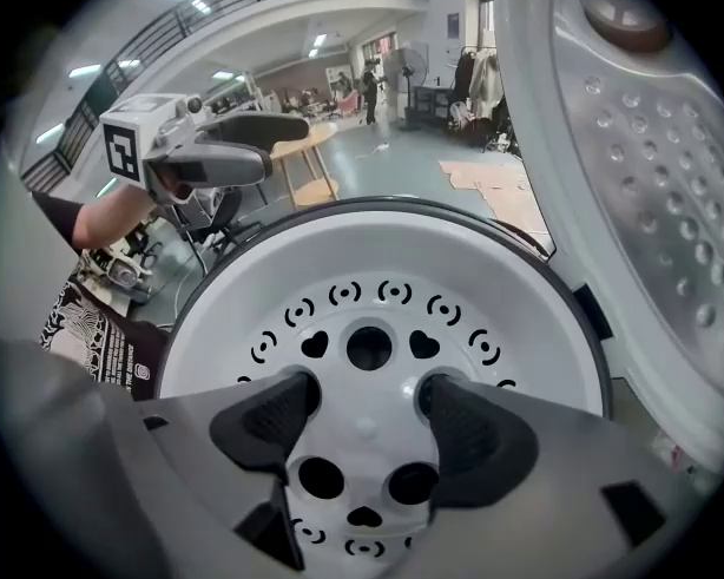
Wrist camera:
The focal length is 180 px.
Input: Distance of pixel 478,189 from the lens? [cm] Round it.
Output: Close to 170 centimetres.
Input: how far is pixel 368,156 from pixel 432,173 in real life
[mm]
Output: 1154 millimetres
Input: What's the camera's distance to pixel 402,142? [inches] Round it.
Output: Pixel 402,142 sits about 105 inches away.
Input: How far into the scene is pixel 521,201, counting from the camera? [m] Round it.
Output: It's roughly 1.55 metres from the lens.
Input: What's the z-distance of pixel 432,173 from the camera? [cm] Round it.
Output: It's about 198 centimetres away.
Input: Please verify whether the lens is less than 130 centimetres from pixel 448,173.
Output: No
